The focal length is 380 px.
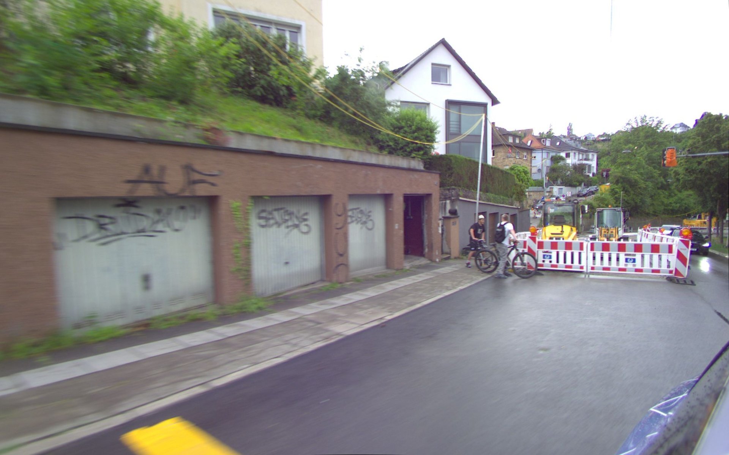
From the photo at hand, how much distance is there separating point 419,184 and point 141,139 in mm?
8772

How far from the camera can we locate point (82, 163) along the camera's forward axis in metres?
4.65

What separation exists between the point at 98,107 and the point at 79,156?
100 cm

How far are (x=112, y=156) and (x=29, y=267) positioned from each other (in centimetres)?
156

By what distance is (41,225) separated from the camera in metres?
4.34

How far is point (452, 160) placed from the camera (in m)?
16.5

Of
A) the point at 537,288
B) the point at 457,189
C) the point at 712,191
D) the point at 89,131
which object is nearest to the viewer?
the point at 89,131

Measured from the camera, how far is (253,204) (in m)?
7.21

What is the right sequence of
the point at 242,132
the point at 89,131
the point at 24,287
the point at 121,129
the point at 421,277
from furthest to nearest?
1. the point at 421,277
2. the point at 242,132
3. the point at 121,129
4. the point at 89,131
5. the point at 24,287

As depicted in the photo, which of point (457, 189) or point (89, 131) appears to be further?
point (457, 189)

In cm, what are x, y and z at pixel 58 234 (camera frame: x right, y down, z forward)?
(-376, 14, 471)

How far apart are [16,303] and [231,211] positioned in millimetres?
2927

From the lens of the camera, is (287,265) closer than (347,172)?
Yes

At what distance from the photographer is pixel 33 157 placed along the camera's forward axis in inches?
168

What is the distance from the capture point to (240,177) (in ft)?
21.4

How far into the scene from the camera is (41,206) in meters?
4.34

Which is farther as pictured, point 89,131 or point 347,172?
point 347,172

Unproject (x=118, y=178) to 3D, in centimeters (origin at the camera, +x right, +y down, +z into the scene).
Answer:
(-318, -57, 497)

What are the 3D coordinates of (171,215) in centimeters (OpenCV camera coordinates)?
(-293, -11, 586)

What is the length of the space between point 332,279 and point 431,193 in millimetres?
6073

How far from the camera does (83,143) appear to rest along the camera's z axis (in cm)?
464

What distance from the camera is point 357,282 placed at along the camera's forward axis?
9.10 metres

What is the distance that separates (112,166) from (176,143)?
920 millimetres
